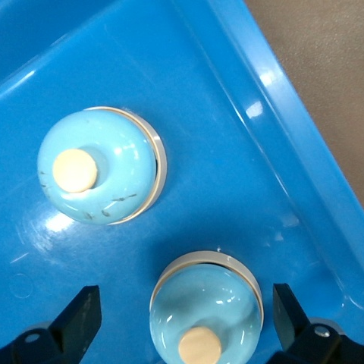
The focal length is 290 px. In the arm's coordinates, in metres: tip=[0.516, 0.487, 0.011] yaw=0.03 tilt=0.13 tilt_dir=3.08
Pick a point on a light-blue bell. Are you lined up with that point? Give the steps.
Light-blue bell: at (208, 311)
Where the gripper would land: (186, 290)
Gap right in the picture ~ 0.014 m
Gap up in the picture ~ -0.002 m
Picture right, in the arm's axes = (cos(yaw), sin(yaw)) = (cos(0.03), sin(0.03)) = (1.000, 0.030)
Picture up, in the arm's axes = (-sin(yaw), cos(yaw)) = (-0.030, 1.000)
Move = gap right * picture right + gap up * picture up = 0.014 * (1.000, 0.030) + (-0.002) * (-0.030, 1.000) = (0.014, -0.002) m
Target = tip + move = (0.516, 0.487) + (0.014, -0.002) = (0.530, 0.485) m
Distance to move = sqrt(0.014**2 + (-0.002)**2) = 0.014 m
Lined up (within 0.02 m)? 0.014 < 0.02, so yes
